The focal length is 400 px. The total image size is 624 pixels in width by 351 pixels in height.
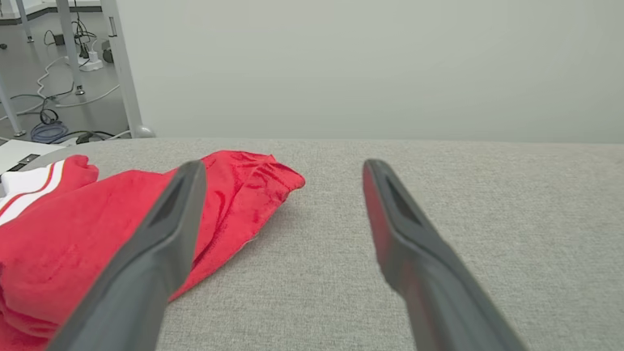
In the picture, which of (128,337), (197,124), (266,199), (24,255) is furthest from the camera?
(197,124)

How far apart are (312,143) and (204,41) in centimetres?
31.0

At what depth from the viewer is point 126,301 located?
0.066 metres

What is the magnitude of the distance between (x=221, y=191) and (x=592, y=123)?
69.2 centimetres

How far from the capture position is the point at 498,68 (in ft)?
2.174

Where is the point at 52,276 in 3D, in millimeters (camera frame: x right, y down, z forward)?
(-136, 54, 196)

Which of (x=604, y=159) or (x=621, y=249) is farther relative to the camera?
(x=604, y=159)

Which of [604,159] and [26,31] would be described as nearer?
[604,159]

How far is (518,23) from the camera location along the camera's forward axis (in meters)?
0.619

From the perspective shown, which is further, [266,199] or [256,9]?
[256,9]

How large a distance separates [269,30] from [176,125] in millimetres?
265

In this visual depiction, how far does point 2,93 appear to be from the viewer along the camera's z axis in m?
1.119

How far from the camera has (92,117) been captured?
1341 millimetres

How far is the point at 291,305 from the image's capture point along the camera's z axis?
272 mm

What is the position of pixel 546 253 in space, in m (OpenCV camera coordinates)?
(0.176, 0.058, 0.321)

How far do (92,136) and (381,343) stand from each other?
1139 millimetres

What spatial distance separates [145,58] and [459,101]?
55.3 centimetres

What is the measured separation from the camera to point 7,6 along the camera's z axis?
2.283m

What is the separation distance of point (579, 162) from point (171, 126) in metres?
0.634

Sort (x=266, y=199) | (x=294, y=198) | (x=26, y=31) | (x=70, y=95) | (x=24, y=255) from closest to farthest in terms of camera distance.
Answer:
(x=24, y=255) < (x=266, y=199) < (x=294, y=198) < (x=70, y=95) < (x=26, y=31)

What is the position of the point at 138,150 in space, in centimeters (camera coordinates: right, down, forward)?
(-20.9, -3.1, 45.6)

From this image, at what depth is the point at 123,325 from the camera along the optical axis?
64 mm

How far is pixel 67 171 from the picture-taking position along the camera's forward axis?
303 millimetres
